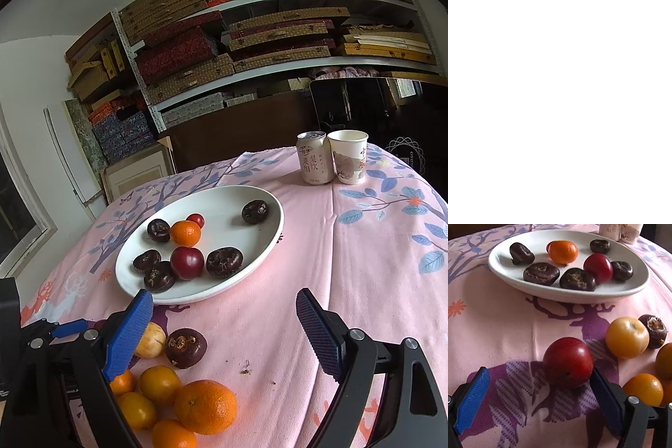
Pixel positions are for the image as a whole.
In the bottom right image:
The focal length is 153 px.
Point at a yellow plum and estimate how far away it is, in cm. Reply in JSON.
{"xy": [627, 337], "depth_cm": 11.1}
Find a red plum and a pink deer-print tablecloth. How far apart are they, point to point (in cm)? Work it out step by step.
Red plum: pixel (567, 362), depth ≈ 9.6 cm
Pink deer-print tablecloth: pixel (496, 325), depth ≈ 16.3 cm
Offset across the image ≈ 7.0 cm
Depth offset = 16.3 - 9.6 = 6.7 cm
Straight-line distance = √(offset across the image² + depth offset²) = √(7.0² + 6.7²) = 9.7 cm
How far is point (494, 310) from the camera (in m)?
0.177
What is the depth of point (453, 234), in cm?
81.2
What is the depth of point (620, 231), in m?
0.327
